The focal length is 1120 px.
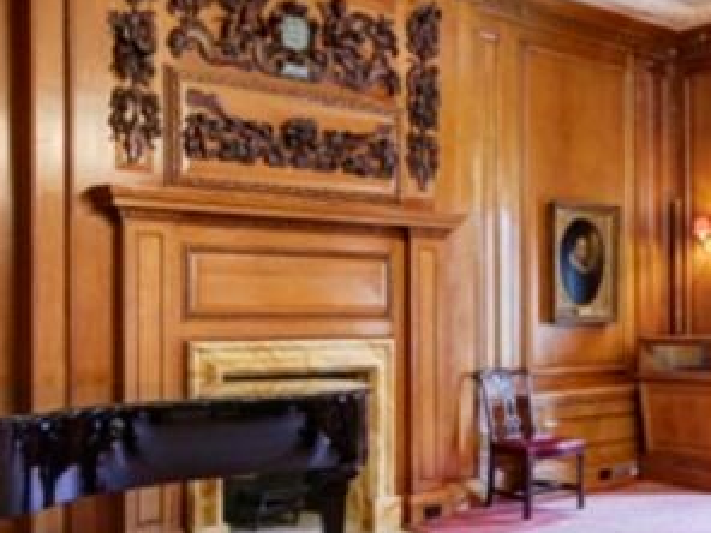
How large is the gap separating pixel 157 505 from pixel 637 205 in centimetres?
431

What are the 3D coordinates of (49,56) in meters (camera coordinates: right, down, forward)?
(-1.38, -0.96, 5.26)

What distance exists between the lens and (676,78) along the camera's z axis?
848cm

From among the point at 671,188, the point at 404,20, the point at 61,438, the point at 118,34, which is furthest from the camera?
the point at 671,188

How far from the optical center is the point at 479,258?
7184mm

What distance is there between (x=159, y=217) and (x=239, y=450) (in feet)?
5.03

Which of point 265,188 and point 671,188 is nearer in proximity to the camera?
point 265,188

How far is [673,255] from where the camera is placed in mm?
8381

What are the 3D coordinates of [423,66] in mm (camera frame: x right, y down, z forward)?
(416, -1203, 6666)

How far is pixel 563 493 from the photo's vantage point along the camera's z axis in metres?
7.31

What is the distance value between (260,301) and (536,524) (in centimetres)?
207

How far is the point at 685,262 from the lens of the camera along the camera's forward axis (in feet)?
27.5

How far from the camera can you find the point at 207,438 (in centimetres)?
432

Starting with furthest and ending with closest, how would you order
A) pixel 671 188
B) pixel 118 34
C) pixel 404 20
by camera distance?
pixel 671 188
pixel 404 20
pixel 118 34

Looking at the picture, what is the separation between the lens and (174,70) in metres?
5.64

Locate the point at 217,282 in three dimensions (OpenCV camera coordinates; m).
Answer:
(-0.67, 0.07, 5.75)

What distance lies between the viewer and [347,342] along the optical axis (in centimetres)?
623

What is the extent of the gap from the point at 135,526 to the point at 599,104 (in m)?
4.42

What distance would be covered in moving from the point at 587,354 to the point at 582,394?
0.31m

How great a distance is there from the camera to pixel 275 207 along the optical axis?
19.2 feet

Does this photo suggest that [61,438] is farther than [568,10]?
No

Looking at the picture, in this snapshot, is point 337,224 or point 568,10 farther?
point 568,10

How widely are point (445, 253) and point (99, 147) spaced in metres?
2.24
